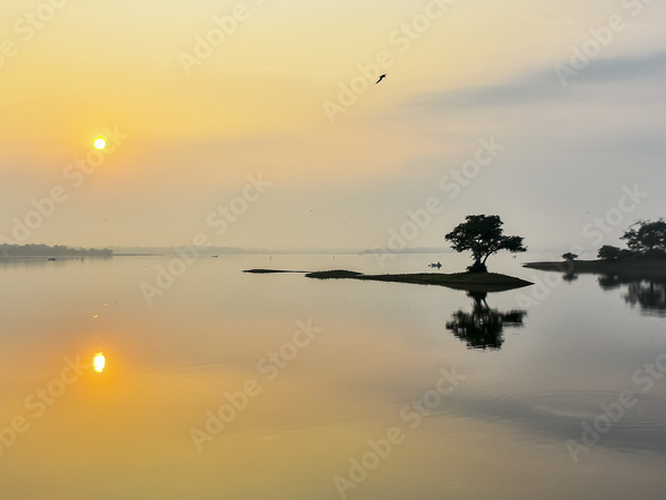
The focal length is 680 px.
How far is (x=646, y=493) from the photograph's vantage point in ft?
58.1

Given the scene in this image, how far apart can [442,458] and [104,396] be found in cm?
1530

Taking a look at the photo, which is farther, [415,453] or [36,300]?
[36,300]

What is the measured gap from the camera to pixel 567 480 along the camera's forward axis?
18.7 metres

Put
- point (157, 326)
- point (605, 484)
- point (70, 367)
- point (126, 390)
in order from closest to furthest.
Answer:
point (605, 484) < point (126, 390) < point (70, 367) < point (157, 326)

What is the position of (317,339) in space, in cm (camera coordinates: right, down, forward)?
(-113, 619, 4659)

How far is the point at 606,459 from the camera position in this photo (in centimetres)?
2038

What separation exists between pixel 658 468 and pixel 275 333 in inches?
1288

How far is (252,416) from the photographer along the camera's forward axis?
25.5 meters

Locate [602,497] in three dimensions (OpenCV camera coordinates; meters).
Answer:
(6.75, 6.22, 17.44)

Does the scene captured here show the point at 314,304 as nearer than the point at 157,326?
No

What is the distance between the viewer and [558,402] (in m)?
27.8

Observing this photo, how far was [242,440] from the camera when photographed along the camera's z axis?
876 inches

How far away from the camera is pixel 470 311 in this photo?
68.3 metres

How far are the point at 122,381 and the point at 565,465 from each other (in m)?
20.3

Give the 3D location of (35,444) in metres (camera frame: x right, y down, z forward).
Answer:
(-9.60, 6.27, 21.67)

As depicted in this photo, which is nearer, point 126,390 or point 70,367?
point 126,390

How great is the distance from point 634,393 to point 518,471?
12.7 m

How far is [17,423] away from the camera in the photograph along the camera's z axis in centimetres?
2406

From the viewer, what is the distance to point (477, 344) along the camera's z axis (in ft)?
144

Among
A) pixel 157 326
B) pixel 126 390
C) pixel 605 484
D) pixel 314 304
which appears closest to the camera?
pixel 605 484

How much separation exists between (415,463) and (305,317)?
41.4m

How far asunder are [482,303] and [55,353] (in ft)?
168
